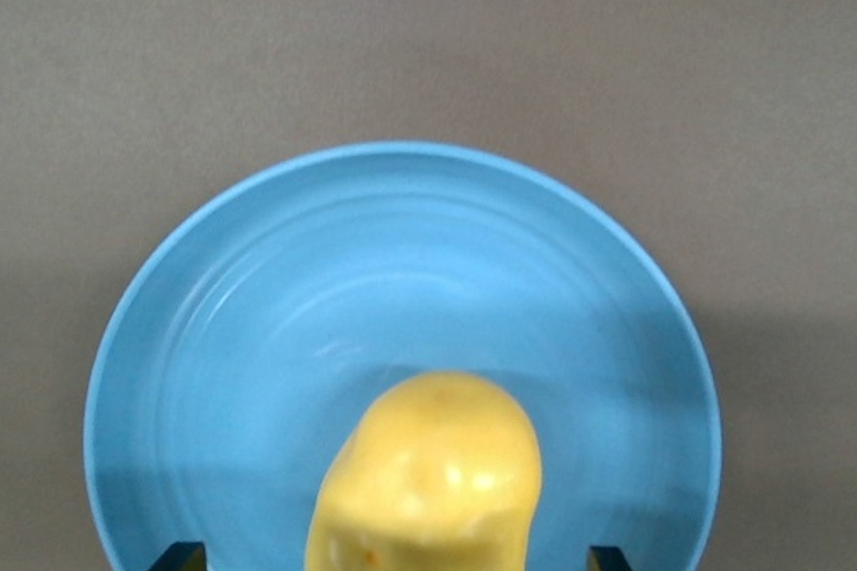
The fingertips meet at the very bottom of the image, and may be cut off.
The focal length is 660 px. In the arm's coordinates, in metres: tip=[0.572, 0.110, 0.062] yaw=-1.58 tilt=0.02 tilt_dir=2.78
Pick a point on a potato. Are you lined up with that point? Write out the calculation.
Potato: at (427, 517)
Where the gripper would land: (407, 531)
Gap right in the picture: about 0.006 m
Gap up in the picture: about 0.004 m
Picture right, in the arm's axes = (cos(yaw), sin(yaw)) = (cos(-1.58), sin(-1.58)) = (-0.009, -1.000)
Picture up, in the arm's axes = (-sin(yaw), cos(yaw)) = (1.000, -0.009)
Move = gap right * picture right + gap up * picture up = 0.006 * (-0.009, -1.000) + 0.004 * (1.000, -0.009) = (0.004, -0.006) m
Target = tip + move = (0.572, 0.110) + (0.004, -0.006) = (0.576, 0.104) m
Distance to move = sqrt(0.004^2 + (-0.006)^2) = 0.007 m
Lined up (within 0.02 m)? 0.007 < 0.02, so yes
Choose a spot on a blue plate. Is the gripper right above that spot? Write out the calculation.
Blue plate: at (239, 354)
Where the gripper would land: (407, 531)
Gap right in the picture: about -0.057 m
Gap up in the picture: about 0.042 m
Picture right, in the arm's axes = (cos(yaw), sin(yaw)) = (cos(-1.58), sin(-1.58)) = (-0.009, -1.000)
Picture up, in the arm's axes = (-sin(yaw), cos(yaw)) = (1.000, -0.009)
Move = gap right * picture right + gap up * picture up = -0.057 * (-0.009, -1.000) + 0.042 * (1.000, -0.009) = (0.043, 0.057) m
Target = tip + move = (0.572, 0.110) + (0.043, 0.057) = (0.615, 0.167) m
Distance to move = sqrt(0.043^2 + 0.057^2) = 0.071 m
Lined up (within 0.02 m)? 0.071 >= 0.02, so no
